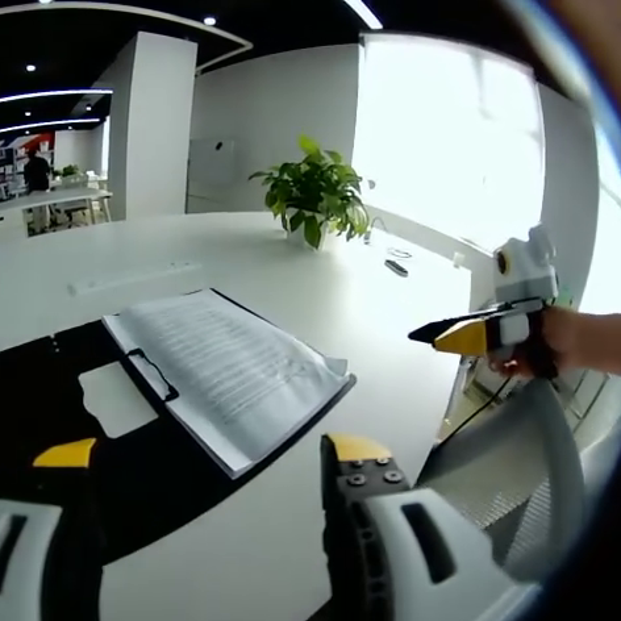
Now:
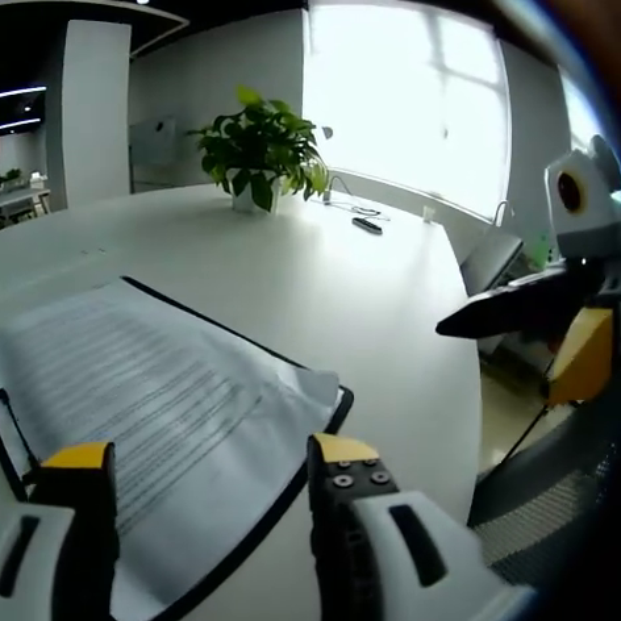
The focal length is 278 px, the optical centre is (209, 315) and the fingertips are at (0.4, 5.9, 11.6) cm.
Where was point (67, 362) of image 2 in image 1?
[187, 337]
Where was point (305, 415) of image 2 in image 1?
[328, 378]
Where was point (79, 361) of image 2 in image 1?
[195, 337]
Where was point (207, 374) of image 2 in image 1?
[276, 352]
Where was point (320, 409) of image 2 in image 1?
[336, 377]
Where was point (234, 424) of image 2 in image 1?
[290, 377]
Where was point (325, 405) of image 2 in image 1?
[339, 376]
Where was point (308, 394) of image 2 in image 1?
[330, 369]
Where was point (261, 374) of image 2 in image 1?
[304, 356]
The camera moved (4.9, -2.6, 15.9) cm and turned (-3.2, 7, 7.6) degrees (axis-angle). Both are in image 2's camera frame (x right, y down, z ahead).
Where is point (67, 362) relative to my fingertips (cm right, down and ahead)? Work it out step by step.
Same point in image 1: (187, 337)
Lens distortion: too large to triangulate
Depth by eye ≈ 21.4 cm
Right of the camera ≈ -12.2 cm
Down from the camera ≈ 4.0 cm
Offset = (right, down, depth) - fingertips = (-12.2, 4.0, 21.4) - (0.4, 5.9, 11.6) = (-12.6, -1.9, 9.8) cm
Between the fingers? no
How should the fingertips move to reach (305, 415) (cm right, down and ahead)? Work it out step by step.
Same point in image 1: (328, 378)
Lens distortion: significant, but it mostly cancels in the depth
Without the rotation = (328, 378) rotated by (3.2, -7, -7.6) degrees = (295, 346)
Shift in y = 346 - 415 = -69 px
Pixels from centre = 346 - 315 = 31 px
Depth = (focal length × move down - pixels from centre × move ahead) / shift = (278 × (-2.6) - 31 × 15.9) / (-69) = (-722.8 - 492.9) / (-69) = -1215.7 / (-69) = 17.6 cm
Right of the camera ≈ 6.7 cm
Down from the camera ≈ 7.0 cm
Offset = (right, down, depth) - fingertips = (6.7, 7.0, 17.6) - (0.4, 5.9, 11.6) = (6.3, 1.1, 6.0) cm
Between the fingers? no
